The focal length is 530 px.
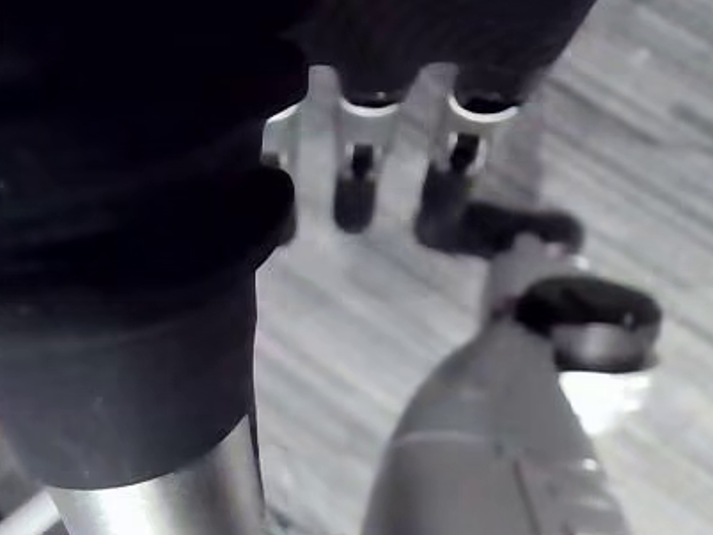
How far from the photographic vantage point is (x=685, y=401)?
25.79 inches

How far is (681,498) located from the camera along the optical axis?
0.710 metres

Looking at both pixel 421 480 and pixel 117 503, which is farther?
pixel 421 480

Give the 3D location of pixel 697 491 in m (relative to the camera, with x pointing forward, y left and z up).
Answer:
(0.699, -0.444, -0.293)

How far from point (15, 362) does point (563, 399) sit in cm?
30.0

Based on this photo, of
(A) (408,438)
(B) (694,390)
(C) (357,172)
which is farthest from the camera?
(B) (694,390)

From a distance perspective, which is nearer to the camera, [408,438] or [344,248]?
[408,438]

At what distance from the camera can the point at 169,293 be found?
0.057 metres

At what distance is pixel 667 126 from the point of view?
55.0cm

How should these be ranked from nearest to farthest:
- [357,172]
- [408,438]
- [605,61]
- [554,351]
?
[357,172] → [408,438] → [554,351] → [605,61]

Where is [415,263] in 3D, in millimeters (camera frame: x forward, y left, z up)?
(689, -76, 5)

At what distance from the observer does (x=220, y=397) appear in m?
0.070

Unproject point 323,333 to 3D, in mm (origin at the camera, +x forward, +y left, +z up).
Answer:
(791, 50, -100)

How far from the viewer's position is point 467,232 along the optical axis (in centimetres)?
65.1

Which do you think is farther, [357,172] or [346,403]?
[346,403]

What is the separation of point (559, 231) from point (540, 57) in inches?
21.66

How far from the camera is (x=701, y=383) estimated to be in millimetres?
641

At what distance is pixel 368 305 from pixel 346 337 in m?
0.071

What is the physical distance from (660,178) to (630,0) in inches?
6.88

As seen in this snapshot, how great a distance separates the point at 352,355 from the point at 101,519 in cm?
72.5

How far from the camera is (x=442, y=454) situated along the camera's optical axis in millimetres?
256

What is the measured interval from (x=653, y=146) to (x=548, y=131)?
102mm

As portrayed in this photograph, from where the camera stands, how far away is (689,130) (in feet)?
1.791
